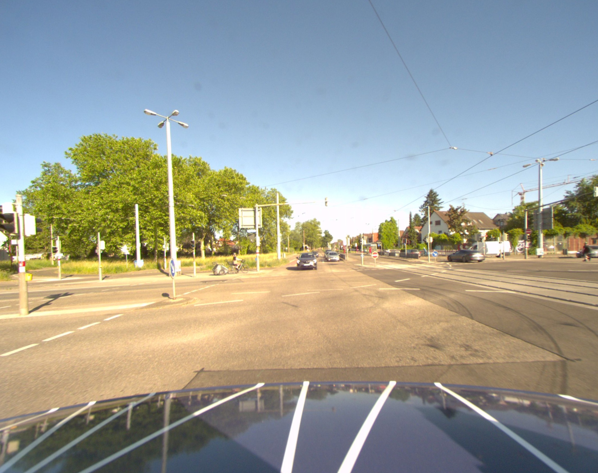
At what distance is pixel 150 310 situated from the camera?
25.2ft

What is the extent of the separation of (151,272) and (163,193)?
9094 millimetres

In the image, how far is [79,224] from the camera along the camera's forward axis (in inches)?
1358

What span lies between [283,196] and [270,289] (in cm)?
5566

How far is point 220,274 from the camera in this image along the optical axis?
19419 millimetres

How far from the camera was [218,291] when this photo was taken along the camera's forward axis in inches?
464

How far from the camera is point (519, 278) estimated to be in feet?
42.3

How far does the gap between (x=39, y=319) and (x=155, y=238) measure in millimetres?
34477

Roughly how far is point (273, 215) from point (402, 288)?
48715mm

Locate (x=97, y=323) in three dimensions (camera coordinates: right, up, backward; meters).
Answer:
(-5.15, -2.24, -6.57)

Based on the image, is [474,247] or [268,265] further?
[474,247]

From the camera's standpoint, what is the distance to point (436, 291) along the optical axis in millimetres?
9547

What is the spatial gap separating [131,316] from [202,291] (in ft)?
15.0

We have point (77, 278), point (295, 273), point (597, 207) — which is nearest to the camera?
point (295, 273)

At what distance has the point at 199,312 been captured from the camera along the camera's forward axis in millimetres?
7526

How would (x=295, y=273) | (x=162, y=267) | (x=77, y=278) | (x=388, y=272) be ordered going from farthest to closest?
(x=162, y=267)
(x=77, y=278)
(x=295, y=273)
(x=388, y=272)

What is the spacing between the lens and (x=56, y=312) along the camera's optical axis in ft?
26.9

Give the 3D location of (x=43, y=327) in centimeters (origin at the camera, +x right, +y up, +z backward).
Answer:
(-629, -227, -637)

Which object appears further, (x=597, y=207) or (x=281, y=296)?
(x=597, y=207)

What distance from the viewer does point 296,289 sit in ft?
38.1

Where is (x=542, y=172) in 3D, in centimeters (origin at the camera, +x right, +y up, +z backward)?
(3093, 796, -3207)

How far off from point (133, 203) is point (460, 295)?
36.3m

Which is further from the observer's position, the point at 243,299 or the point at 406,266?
the point at 406,266
